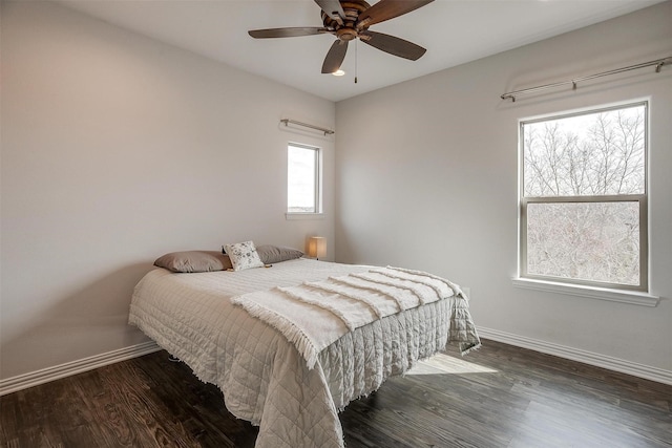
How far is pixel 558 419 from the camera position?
1.97 m

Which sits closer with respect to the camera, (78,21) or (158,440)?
(158,440)

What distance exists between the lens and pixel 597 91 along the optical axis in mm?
2703

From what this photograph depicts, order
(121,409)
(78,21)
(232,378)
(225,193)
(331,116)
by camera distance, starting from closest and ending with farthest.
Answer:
(232,378) < (121,409) < (78,21) < (225,193) < (331,116)

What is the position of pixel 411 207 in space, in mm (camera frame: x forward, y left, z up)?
(3898, -898, 201)

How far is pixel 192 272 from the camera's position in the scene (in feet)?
8.96

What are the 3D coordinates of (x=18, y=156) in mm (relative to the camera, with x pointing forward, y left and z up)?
(2322, 2263, 479)

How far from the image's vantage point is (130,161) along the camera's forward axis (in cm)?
284

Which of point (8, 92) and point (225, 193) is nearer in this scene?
point (8, 92)

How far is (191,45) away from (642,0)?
370cm

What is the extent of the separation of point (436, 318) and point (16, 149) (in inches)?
124

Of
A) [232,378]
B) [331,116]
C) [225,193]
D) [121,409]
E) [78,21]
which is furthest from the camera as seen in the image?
[331,116]

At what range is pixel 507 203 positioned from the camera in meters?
3.18

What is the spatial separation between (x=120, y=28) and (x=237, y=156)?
1448 millimetres

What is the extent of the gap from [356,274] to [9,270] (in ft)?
8.11

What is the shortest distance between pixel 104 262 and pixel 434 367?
285 cm

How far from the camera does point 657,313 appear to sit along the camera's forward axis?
97.4 inches

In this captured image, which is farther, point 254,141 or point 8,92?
point 254,141

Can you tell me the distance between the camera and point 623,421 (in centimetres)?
195

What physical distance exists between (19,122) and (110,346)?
186 cm

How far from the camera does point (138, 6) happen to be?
2.52 metres

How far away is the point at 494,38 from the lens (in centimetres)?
294

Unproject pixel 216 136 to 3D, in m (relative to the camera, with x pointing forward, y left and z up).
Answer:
(3.42, 1.25, 0.91)
